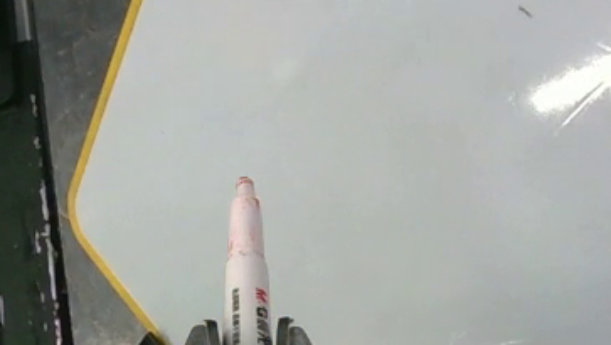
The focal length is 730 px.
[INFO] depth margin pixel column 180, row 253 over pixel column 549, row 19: 11 centimeters
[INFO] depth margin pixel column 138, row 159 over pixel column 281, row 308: 5 centimeters
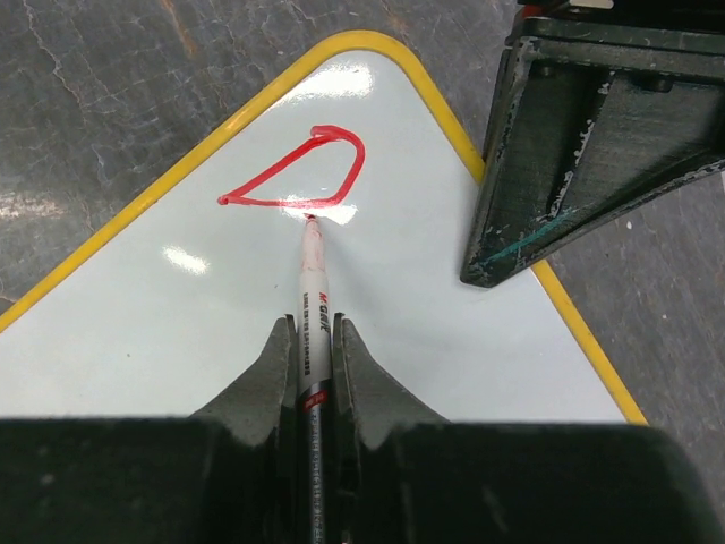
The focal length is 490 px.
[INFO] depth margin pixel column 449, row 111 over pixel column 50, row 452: 14 centimeters
